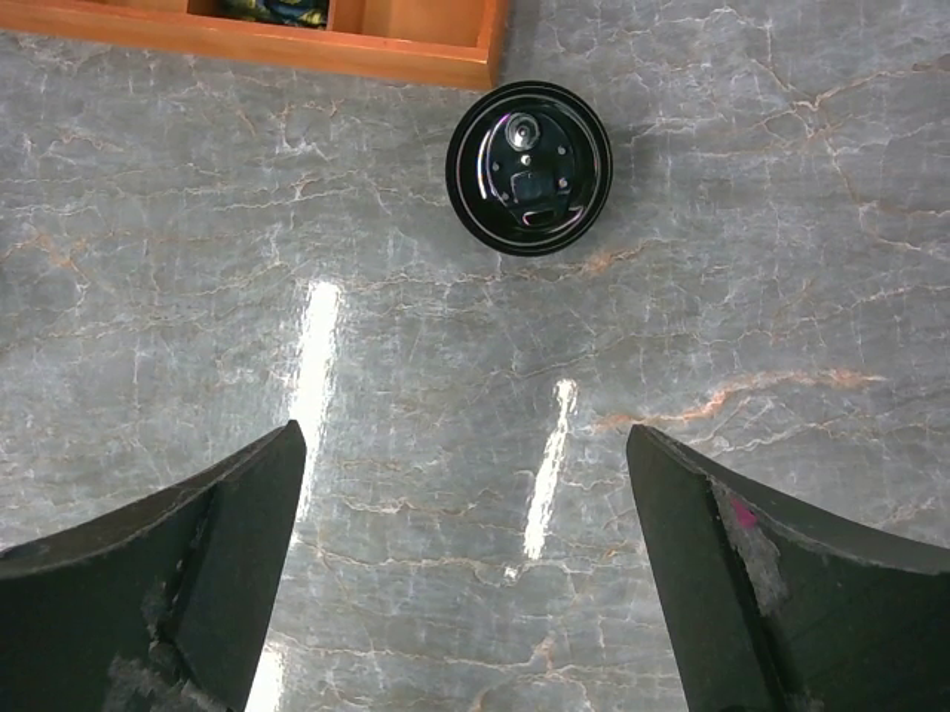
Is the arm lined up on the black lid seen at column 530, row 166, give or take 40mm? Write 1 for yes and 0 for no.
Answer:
0
